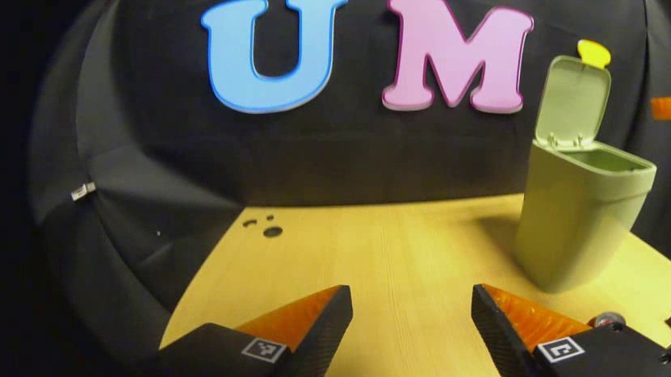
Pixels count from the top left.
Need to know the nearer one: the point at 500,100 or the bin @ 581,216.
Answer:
The bin @ 581,216.
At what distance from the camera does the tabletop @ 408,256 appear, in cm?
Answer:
49 centimeters.
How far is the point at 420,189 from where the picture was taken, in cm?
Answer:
65 centimeters.
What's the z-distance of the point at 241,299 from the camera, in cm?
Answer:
43 centimeters.
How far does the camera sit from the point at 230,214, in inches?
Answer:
29 inches.
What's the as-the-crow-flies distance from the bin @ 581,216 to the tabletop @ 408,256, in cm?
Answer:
34 centimeters.
